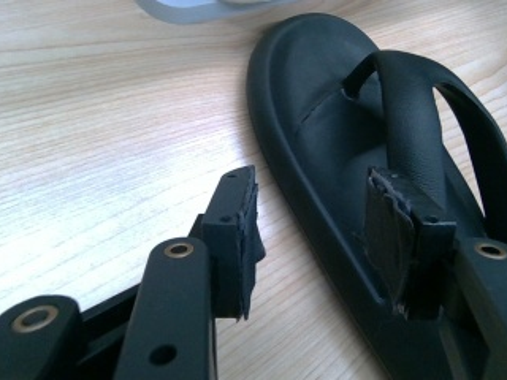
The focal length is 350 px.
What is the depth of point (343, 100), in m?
0.206
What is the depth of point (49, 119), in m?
0.154
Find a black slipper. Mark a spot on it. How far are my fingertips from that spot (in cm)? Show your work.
Where the fingertips would meet: at (308, 196), depth: about 11.2 cm
Black slipper: at (346, 119), depth: about 20.2 cm
Ahead = object depth - fingertip depth = 20.2 - 11.2 = 9.0 cm
Right of the fingertips: about 3.0 cm
Down from the fingertips: about -4.3 cm
Total distance = sqrt(ahead^2 + right^2 + down^2) = sqrt(9.0^2 + 3.0^2 + (-4.3)^2) = 10.4 cm
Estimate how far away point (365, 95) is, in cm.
21.0
